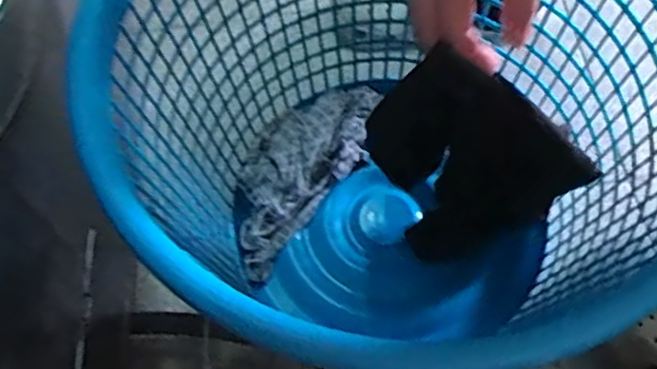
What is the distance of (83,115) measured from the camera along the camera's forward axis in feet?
1.44

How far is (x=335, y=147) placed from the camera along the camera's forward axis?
0.74 meters

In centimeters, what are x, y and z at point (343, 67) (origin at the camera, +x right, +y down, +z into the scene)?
(1.7, -13.2, 78.4)

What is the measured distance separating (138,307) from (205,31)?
0.939 feet

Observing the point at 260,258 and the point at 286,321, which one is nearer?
the point at 286,321

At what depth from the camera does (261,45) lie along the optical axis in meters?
0.69

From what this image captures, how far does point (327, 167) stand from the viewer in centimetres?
74.4

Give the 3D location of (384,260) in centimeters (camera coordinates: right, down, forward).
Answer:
(5.9, 8.1, 73.6)

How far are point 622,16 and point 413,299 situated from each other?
1.091ft

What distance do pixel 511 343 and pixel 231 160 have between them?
41.6cm

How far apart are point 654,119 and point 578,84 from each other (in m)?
0.12

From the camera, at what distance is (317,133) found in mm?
734

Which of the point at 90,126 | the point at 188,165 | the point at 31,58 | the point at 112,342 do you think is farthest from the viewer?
the point at 112,342

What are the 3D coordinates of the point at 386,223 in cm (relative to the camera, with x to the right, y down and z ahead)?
(6.3, 4.3, 75.4)

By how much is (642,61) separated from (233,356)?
1.495 ft

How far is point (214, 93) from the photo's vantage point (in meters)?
0.66

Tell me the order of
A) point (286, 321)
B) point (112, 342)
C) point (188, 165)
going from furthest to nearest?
point (112, 342) > point (188, 165) > point (286, 321)

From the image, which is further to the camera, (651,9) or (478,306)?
(478,306)

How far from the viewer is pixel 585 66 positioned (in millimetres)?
633

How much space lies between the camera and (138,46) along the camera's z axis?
53.1cm

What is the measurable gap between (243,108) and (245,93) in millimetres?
17

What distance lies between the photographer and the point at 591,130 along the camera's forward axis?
2.094 ft

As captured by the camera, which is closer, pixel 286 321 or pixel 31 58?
pixel 286 321
